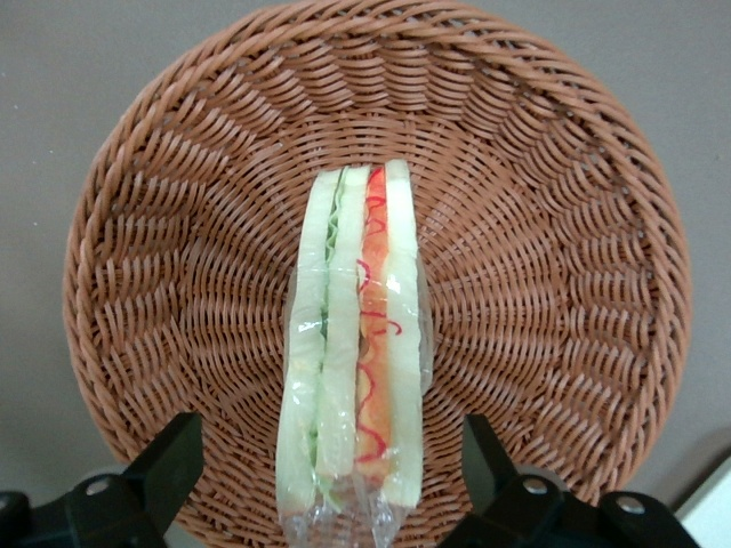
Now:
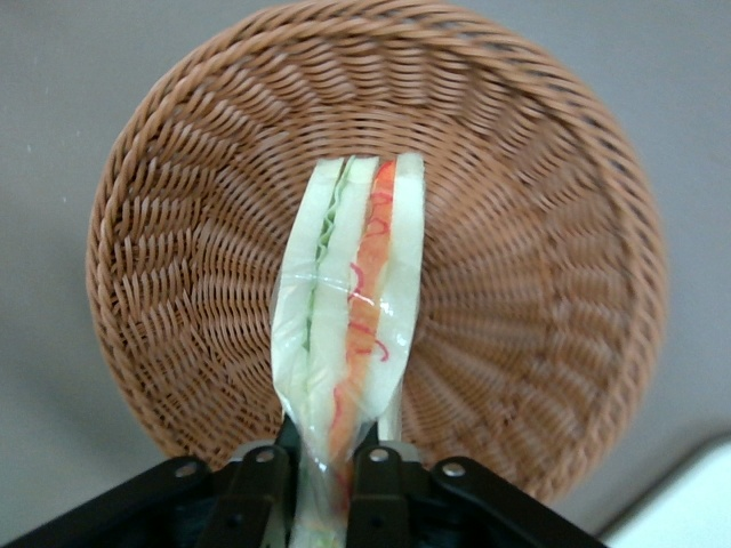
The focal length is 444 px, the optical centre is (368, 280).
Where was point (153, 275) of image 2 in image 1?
[138, 301]
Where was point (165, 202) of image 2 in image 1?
[151, 220]
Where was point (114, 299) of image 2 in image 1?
[95, 329]
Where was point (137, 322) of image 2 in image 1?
[121, 354]
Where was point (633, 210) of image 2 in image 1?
[652, 206]
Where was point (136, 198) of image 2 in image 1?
[120, 216]
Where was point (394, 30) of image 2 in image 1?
[399, 28]
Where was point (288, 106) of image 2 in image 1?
[283, 116]
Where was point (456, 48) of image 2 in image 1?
[464, 46]
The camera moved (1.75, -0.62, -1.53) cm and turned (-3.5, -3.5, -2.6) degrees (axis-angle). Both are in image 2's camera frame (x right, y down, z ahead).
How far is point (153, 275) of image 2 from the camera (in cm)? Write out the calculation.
In image 1: (138, 301)
Lens distortion: small
Corrected for the turn = (138, 301) rotated by (3.5, 3.5, 2.6) degrees = (171, 264)
Parallax in x = 171 - 153 = 18 px
Pixels from centre = 171 - 368 = -197 px
Depth = (focal length * move right - pixels from centre * move ahead) / parallax = (444 * 1.75 - (-197) * (-1.53)) / 18 = (777 - 301.41) / 18 = 475.59 / 18 = 26.4 cm
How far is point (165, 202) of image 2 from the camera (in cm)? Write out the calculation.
In image 1: (151, 220)
Lens distortion: small
Corrected for the turn = (151, 220) rotated by (3.5, 3.5, 2.6) degrees = (185, 185)
Parallax in x = 185 - 165 = 20 px
Pixels from centre = 185 - 368 = -183 px
Depth = (focal length * move right - pixels from centre * move ahead) / parallax = (444 * 1.75 - (-183) * (-1.53)) / 20 = (777 - 279.99) / 20 = 497.01 / 20 = 24.9 cm
